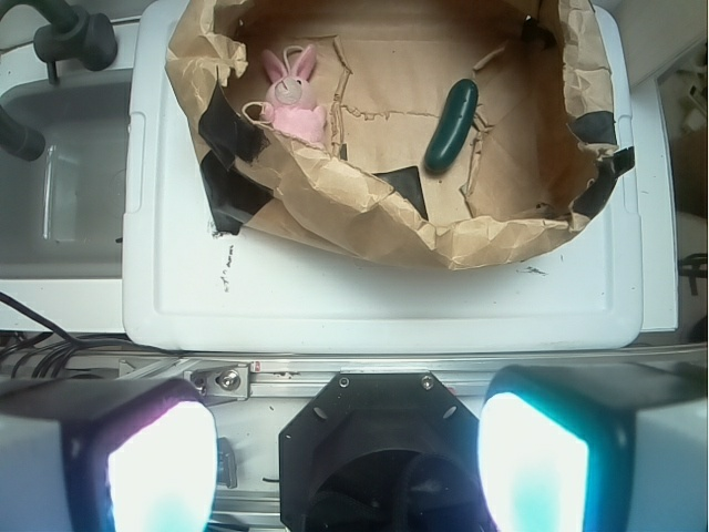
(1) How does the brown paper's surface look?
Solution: crumpled and creased
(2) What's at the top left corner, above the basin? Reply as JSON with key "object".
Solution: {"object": "faucet"}
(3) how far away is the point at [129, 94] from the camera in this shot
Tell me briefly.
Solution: About 30.1cm.
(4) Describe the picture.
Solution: A robot gripper's camera looks down at a crumpled brown paper container holding a pink toy bunny and a dark green pickle-shaped object, on a white plastic surface beside a grey sink.
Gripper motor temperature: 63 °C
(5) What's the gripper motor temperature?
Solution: The gripper motor temperature is 63 °C.
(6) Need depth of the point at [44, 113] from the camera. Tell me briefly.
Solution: Estimated at 30.8cm.
